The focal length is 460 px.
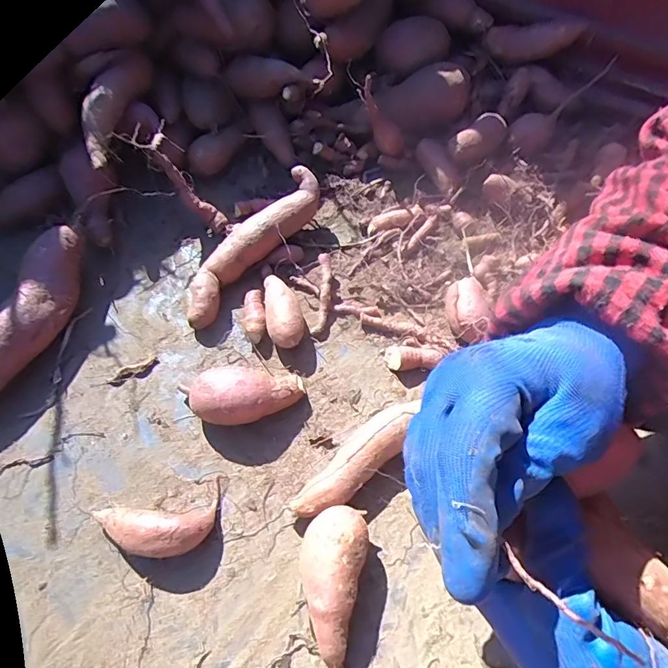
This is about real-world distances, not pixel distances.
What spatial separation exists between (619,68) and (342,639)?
2.216ft

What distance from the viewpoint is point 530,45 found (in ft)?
1.912

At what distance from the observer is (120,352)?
17.47 inches

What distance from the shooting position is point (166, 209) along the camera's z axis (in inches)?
20.54

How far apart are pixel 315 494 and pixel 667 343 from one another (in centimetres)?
25.2

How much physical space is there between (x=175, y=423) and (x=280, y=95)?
379mm

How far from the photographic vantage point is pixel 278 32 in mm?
527

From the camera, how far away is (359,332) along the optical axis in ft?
1.512

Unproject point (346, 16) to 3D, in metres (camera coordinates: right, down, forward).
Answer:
(0.013, -0.342, 0.497)

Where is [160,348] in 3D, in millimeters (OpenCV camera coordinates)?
(-169, 14, 449)

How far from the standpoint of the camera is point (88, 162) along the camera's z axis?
1.546 feet

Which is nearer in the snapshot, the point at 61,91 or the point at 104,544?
the point at 104,544

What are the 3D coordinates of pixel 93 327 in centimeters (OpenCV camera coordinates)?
(-24.1, -0.6, 46.3)

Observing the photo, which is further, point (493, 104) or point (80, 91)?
point (493, 104)

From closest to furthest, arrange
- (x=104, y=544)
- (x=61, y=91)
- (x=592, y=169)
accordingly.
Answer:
1. (x=104, y=544)
2. (x=61, y=91)
3. (x=592, y=169)

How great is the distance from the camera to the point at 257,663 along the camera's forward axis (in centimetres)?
32.4

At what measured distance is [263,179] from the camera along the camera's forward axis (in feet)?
1.812

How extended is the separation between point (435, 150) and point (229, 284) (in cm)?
29.1

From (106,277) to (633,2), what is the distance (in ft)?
2.097

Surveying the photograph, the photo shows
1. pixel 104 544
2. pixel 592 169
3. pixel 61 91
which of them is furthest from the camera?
pixel 592 169

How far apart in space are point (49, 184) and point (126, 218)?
0.092 metres

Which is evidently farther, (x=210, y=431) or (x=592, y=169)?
(x=592, y=169)

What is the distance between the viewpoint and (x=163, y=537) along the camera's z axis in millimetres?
333
